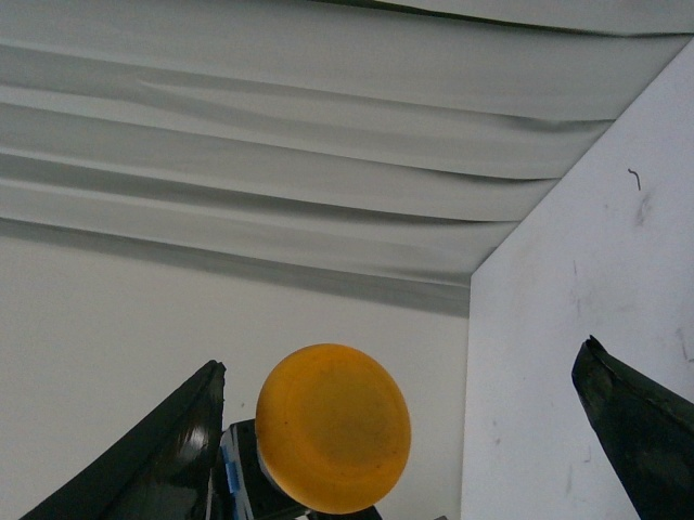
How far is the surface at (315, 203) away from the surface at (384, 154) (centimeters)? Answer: roughly 16 cm
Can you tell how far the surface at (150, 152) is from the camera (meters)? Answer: 0.57 m or so.
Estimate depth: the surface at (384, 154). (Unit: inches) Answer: Around 21 in.
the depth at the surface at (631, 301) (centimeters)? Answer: It's roughly 42 cm from the lens.
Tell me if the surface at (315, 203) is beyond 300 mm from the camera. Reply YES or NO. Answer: YES.
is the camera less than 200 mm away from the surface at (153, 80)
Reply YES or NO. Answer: NO.
